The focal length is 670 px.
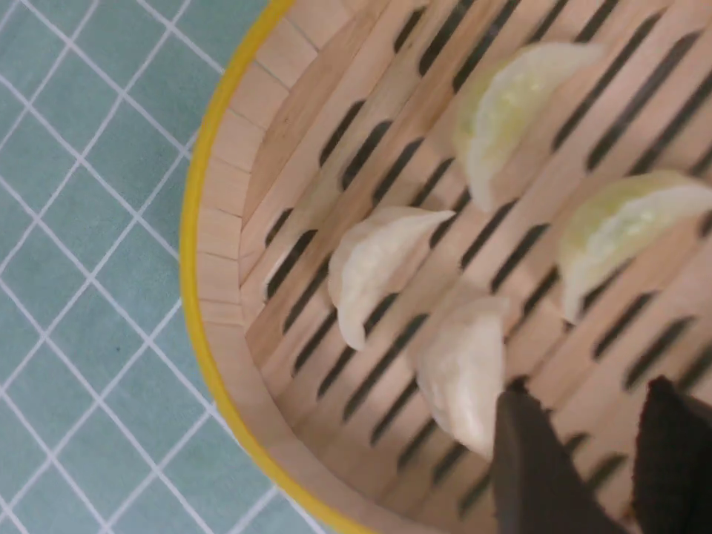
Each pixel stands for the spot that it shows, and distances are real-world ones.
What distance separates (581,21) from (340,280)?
119 mm

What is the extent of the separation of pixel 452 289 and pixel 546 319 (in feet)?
0.11

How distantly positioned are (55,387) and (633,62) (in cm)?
28.5

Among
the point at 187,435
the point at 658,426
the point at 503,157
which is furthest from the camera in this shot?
the point at 187,435

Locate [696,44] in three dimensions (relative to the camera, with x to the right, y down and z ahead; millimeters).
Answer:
(108, -71, 223)

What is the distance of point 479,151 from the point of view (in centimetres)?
23.4

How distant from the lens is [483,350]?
226 millimetres

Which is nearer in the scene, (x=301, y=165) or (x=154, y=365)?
(x=301, y=165)

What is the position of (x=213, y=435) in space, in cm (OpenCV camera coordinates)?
(-6.2, 7.4, 28.9)

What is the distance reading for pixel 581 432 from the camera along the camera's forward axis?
231 mm

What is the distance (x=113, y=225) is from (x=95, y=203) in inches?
0.62

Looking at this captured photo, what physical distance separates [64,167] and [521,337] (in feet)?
0.76

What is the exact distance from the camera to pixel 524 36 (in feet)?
0.78

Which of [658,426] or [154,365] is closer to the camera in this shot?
[658,426]

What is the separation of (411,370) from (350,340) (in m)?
0.03

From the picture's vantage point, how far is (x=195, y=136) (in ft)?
0.98

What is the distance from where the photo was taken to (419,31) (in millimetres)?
249

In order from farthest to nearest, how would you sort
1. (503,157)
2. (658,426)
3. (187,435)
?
(187,435)
(503,157)
(658,426)

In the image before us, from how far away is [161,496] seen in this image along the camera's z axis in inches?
11.71

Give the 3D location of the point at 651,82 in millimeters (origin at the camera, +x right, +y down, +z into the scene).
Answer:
(96, -60, 227)

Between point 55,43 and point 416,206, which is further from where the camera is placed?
point 55,43

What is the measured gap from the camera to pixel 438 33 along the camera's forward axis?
0.810ft

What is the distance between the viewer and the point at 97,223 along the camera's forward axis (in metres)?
0.32
